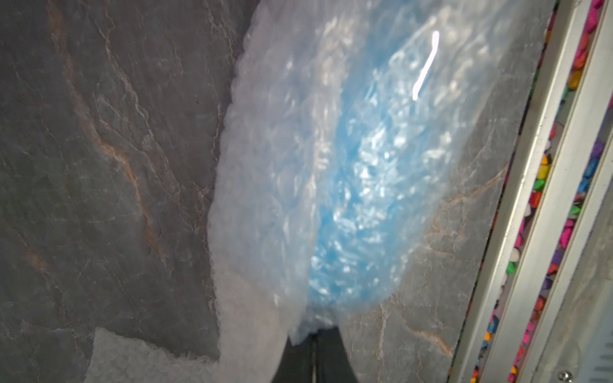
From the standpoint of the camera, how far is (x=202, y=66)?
13.4 centimetres

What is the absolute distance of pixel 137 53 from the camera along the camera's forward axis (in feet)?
0.437

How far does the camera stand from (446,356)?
0.573ft

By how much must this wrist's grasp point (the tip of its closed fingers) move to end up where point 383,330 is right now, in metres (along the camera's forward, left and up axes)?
(0.076, -0.060, -0.055)

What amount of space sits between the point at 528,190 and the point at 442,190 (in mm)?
61

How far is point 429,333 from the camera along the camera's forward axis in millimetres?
170

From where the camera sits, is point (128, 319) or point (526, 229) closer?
point (526, 229)

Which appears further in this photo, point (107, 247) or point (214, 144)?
point (107, 247)

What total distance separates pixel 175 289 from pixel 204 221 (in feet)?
0.202

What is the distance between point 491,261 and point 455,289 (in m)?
0.033

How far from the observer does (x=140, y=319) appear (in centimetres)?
17.7

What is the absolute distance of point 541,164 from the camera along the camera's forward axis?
145mm

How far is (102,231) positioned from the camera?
0.161 m

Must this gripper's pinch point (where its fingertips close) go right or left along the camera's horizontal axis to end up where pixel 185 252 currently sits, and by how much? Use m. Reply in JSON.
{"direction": "left", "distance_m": 0.093}

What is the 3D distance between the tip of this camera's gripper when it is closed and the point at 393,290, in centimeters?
9.5

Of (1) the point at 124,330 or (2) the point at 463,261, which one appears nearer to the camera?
(2) the point at 463,261

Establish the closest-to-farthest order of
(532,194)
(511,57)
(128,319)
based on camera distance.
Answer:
(511,57)
(532,194)
(128,319)

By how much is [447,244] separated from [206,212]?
17.4 cm

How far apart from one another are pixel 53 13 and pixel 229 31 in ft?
0.354

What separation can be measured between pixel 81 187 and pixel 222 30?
14.5cm

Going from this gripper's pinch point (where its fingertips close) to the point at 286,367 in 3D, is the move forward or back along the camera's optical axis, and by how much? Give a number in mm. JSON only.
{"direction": "back", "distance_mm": 35}

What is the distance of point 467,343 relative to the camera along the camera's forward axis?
174mm

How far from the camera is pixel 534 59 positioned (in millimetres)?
126

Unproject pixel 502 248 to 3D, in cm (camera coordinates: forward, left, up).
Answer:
(15.6, -14.1, -4.1)

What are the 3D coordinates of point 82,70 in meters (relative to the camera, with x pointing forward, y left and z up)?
(0.137, 0.144, 0.071)

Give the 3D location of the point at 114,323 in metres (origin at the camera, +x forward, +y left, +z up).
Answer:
(0.180, 0.163, -0.106)

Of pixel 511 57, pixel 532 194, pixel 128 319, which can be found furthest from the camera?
pixel 128 319
